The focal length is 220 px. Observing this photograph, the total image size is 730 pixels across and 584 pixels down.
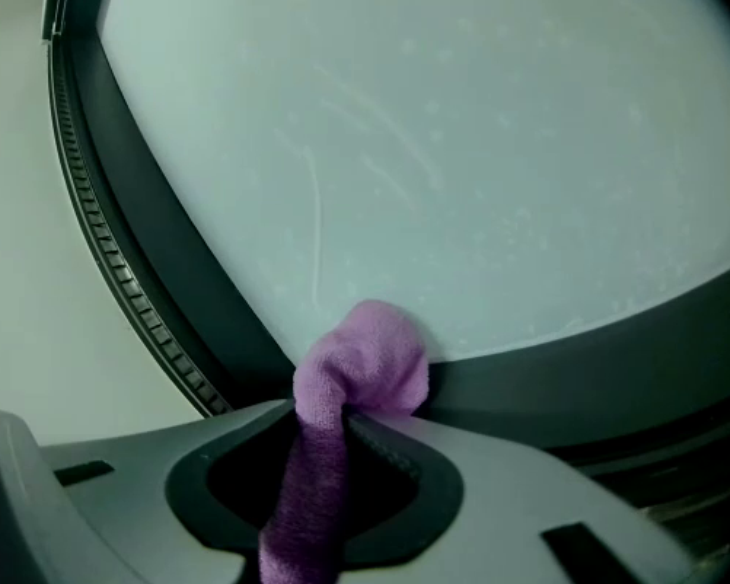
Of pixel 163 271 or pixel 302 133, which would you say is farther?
pixel 163 271

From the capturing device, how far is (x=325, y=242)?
11.3 centimetres

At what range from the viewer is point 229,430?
6.3cm

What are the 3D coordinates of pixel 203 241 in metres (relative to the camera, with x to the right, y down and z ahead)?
(-0.147, -0.048, 0.167)

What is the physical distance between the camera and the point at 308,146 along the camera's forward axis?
0.286 ft

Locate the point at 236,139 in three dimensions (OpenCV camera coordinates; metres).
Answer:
(-0.070, -0.088, 0.097)

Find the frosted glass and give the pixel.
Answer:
(446, 128)

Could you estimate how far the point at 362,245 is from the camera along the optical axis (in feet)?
0.347

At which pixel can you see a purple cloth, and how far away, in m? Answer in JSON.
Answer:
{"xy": [331, 428], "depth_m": 0.093}

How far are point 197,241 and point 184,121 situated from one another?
0.339 ft

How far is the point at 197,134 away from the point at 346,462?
218 mm

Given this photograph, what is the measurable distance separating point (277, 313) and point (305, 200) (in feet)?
0.337

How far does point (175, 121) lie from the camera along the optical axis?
10.3cm

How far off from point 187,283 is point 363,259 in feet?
0.534

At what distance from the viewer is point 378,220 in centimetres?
9.5

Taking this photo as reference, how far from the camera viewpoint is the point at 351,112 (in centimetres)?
7.2

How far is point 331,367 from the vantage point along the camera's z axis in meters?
0.103

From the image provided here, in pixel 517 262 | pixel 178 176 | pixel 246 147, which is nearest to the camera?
pixel 517 262

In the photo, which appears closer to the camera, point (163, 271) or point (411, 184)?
point (411, 184)
